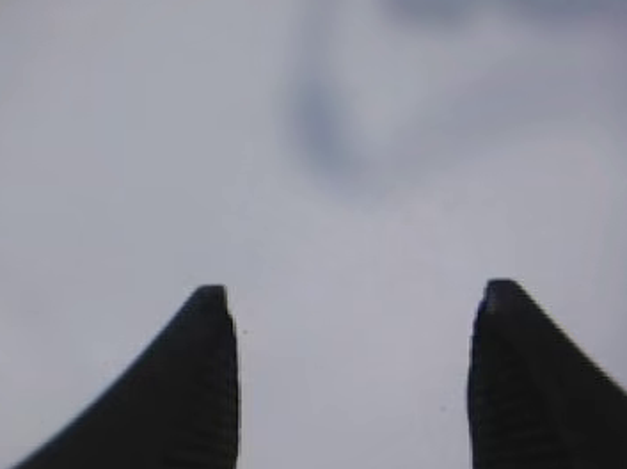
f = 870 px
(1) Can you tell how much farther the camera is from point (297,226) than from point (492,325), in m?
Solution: by 0.153 m
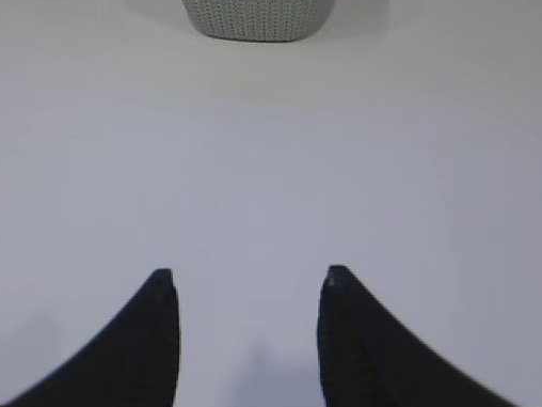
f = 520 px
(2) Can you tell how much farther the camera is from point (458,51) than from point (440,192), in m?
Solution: by 0.087 m
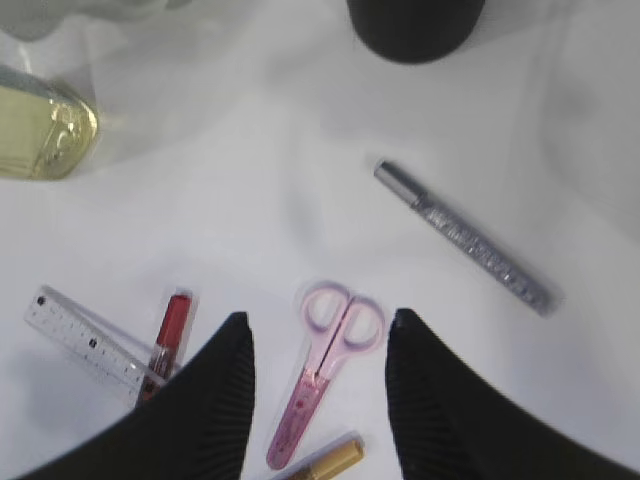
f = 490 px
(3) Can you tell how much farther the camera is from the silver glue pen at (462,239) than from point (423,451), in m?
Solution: by 0.202 m
